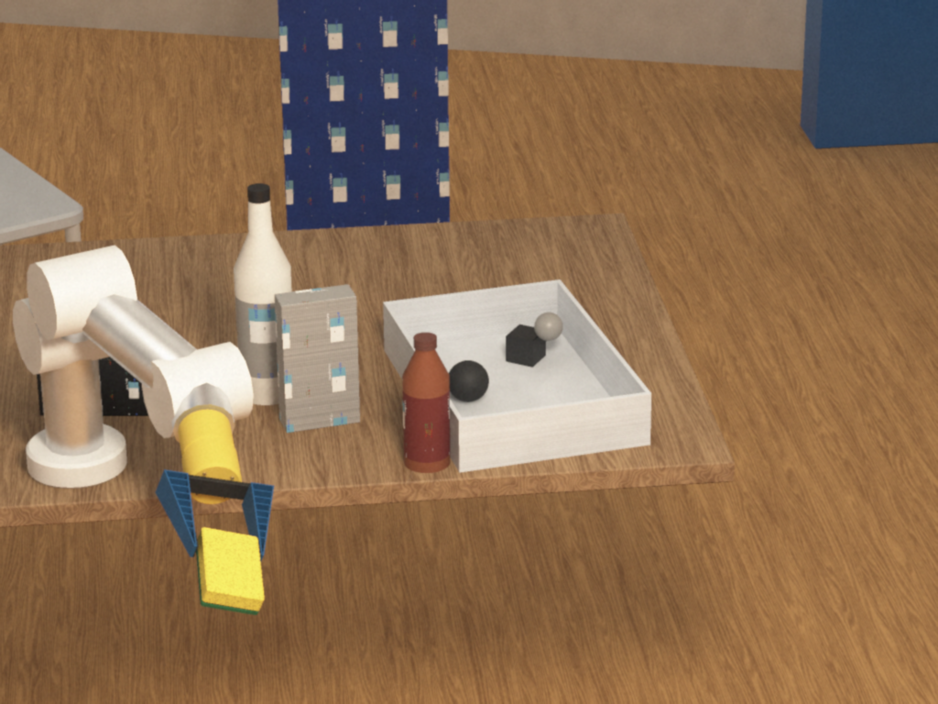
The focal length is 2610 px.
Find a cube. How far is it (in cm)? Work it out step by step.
Position in the image: (524, 346)
Edge pixels: (525, 325), (525, 365)
Apparent size = 365 - 325 = 40 px
True size ≈ 5.5 cm
Distance from the camera = focal length * true size / apparent size = 2610 * 5.5 / 40 = 358.9 cm
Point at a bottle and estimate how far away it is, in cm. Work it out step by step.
Position in the image: (257, 296)
Edge pixels: (262, 183), (262, 404)
Apparent size = 404 - 183 = 221 px
True size ≈ 30.8 cm
Distance from the camera = focal length * true size / apparent size = 2610 * 30.8 / 221 = 363.7 cm
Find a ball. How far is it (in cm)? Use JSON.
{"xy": [548, 326], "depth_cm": 359.2}
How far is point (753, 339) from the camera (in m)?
5.310
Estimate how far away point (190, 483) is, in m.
3.050
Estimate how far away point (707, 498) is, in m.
4.709
